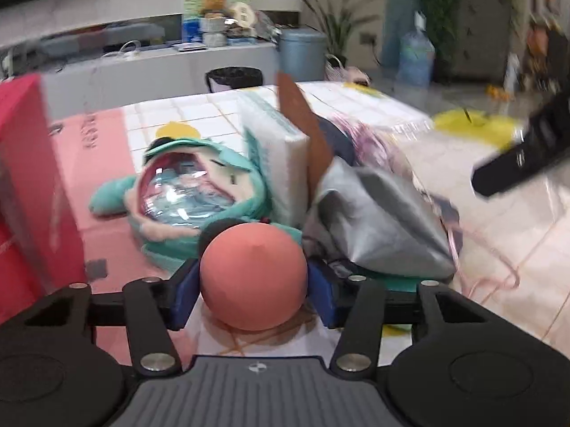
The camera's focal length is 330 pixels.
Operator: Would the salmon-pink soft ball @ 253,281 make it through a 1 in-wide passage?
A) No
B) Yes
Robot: A) No
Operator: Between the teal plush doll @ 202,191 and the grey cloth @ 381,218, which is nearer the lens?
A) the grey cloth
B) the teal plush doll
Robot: A) the grey cloth
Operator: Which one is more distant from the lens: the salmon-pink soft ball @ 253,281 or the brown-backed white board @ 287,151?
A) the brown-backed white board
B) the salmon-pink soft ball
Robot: A) the brown-backed white board
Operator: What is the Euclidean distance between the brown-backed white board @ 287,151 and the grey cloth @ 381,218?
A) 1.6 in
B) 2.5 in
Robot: B) 2.5 in
